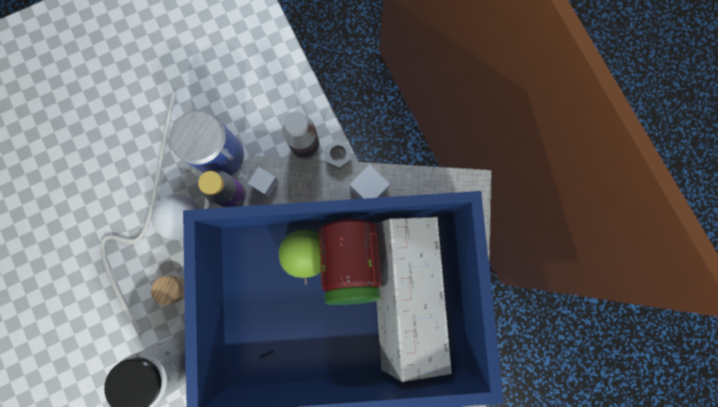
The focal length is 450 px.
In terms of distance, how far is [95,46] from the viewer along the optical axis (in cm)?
72.0

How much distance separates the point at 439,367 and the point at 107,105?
24.97 inches

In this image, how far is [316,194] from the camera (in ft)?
2.27

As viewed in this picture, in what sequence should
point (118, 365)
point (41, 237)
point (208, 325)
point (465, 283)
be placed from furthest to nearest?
point (41, 237) > point (465, 283) > point (208, 325) > point (118, 365)

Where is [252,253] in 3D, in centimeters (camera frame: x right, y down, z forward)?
(-16.0, 7.6, 67.5)

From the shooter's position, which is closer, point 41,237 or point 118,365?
point 118,365

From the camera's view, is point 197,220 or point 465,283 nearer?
point 197,220

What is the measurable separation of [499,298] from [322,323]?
3.067 feet

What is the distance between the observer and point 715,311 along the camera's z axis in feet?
1.92

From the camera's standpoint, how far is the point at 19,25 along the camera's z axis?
72.3 centimetres

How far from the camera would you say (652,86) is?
1538 millimetres

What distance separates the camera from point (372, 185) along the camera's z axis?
65.1 cm

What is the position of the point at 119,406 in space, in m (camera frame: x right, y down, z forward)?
(-0.277, 0.235, 0.517)

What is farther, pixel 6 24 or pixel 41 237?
pixel 6 24

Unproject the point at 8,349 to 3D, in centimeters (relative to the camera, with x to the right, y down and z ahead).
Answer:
(-51.6, 21.5, 65.7)

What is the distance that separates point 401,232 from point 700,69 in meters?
1.56

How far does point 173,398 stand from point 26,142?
1.493ft

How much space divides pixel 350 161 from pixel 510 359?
1.04 metres

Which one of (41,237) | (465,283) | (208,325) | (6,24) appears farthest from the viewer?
(6,24)

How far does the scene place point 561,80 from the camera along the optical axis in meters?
0.67

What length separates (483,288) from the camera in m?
0.56

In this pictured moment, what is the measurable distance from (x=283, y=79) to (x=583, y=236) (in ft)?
1.97

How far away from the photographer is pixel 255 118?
70.7cm
